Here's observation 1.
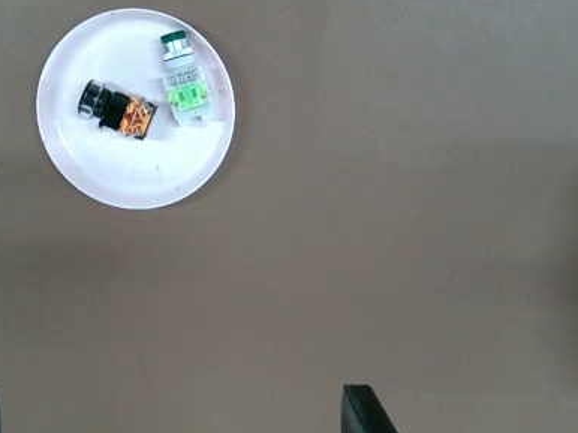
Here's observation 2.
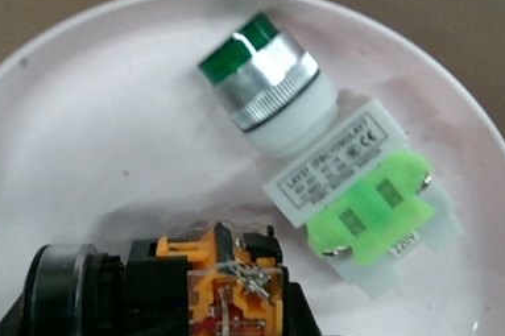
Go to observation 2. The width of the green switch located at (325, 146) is 36 mm.
